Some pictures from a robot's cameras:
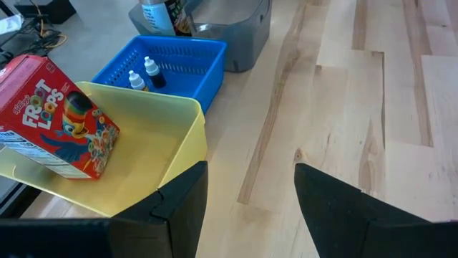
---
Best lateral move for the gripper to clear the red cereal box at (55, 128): right.
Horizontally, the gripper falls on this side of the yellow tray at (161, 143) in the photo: right
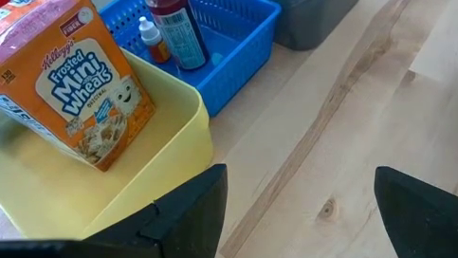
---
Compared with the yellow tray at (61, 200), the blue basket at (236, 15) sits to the right in the photo.
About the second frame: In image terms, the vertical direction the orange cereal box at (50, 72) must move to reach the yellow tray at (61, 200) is down.
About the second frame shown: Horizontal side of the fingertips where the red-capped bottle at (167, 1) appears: left
